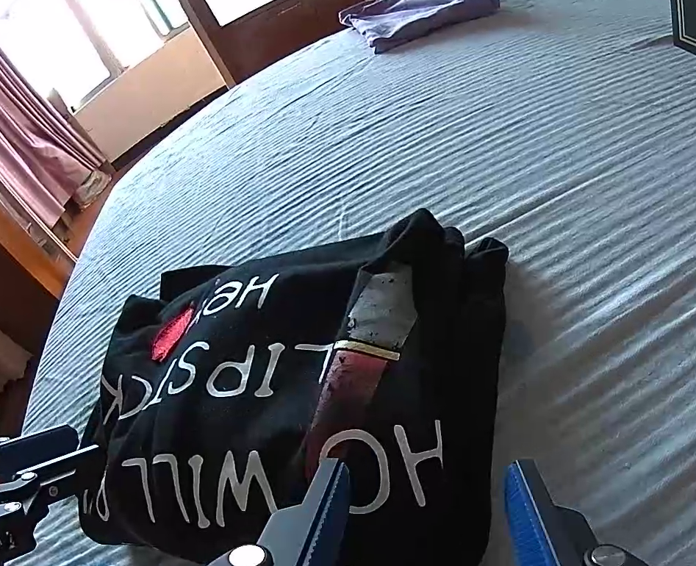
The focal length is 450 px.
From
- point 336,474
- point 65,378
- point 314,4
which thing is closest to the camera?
point 336,474

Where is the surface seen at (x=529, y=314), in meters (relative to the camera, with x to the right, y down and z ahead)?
(0.077, 0.012, 0.182)

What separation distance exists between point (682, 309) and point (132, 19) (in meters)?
4.161

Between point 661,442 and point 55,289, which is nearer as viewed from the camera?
point 661,442

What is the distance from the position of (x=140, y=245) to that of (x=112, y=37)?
385.4cm

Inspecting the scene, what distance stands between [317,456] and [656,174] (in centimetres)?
22.7

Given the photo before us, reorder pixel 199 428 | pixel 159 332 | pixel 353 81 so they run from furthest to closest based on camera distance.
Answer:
pixel 353 81 > pixel 159 332 > pixel 199 428

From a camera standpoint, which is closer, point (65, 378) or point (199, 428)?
point (199, 428)

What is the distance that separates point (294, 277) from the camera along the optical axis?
0.620ft

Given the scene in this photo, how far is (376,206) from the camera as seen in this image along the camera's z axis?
282mm

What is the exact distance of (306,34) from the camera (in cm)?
148.0

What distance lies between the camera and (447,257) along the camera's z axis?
0.187 metres

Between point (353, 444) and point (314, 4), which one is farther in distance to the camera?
point (314, 4)

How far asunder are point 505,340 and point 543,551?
11.9 centimetres

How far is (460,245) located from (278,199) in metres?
0.187

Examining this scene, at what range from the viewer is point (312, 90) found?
0.506 m

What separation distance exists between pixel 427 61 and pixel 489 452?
1.353ft

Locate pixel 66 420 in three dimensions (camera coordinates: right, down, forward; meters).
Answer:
(-0.228, 0.096, 0.297)

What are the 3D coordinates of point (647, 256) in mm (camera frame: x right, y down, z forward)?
(135, -17, 175)

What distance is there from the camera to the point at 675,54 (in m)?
0.287

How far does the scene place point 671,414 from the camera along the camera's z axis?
0.126 meters

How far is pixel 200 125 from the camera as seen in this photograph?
63.1cm

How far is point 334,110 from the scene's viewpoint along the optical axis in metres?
0.427
